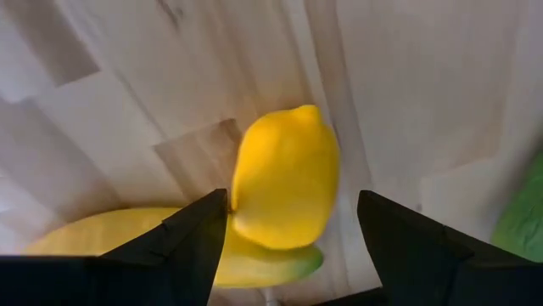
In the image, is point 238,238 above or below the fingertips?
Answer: Below
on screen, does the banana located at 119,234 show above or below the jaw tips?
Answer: Below
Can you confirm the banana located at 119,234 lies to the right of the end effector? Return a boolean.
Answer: False
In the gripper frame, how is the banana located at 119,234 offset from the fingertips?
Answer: Left by 8.7 cm, then down by 2.7 cm, then forward by 1.7 cm
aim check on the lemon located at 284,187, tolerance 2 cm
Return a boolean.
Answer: True
